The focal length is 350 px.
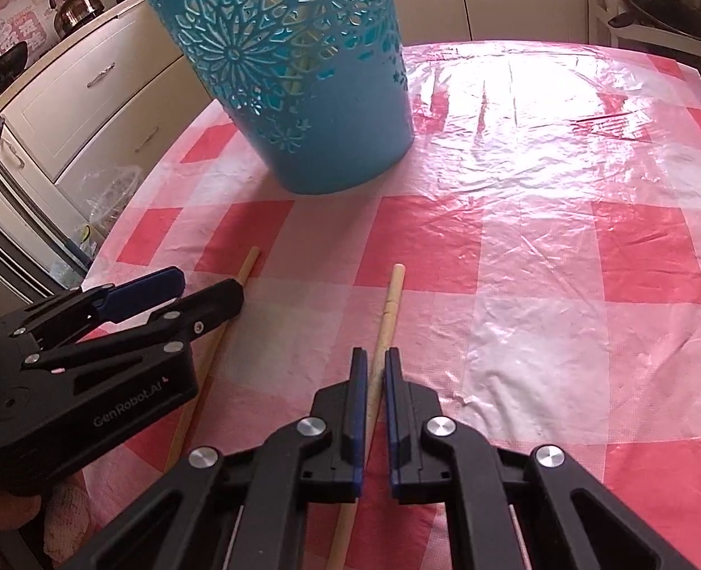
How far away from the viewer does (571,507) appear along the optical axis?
0.05m

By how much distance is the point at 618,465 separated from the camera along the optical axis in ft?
0.25

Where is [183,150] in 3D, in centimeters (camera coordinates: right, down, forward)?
(-17.1, -13.3, 30.4)

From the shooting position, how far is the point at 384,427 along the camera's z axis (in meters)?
0.12

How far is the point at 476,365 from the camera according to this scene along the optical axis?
0.12 metres

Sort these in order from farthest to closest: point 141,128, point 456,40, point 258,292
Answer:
1. point 141,128
2. point 456,40
3. point 258,292

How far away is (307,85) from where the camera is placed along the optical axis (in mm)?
137

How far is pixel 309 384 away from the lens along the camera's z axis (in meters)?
0.14

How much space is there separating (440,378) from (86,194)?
116.6 cm

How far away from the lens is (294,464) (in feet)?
0.22

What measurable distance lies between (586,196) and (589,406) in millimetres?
103

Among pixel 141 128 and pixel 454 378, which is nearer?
pixel 454 378

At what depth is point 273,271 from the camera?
0.585 feet

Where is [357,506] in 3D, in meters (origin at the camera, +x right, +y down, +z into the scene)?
(0.001, 0.078, 0.104)

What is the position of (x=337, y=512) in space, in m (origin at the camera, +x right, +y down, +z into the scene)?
(-0.006, 0.081, 0.105)

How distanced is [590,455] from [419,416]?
65mm

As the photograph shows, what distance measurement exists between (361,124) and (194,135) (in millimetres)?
241

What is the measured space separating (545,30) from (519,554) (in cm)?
113.8

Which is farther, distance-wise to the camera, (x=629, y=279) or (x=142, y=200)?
(x=142, y=200)

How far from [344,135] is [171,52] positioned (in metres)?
1.45

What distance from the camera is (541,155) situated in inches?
6.35

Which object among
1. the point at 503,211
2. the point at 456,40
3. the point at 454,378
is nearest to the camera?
the point at 454,378

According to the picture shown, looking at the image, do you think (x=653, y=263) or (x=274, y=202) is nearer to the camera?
(x=653, y=263)
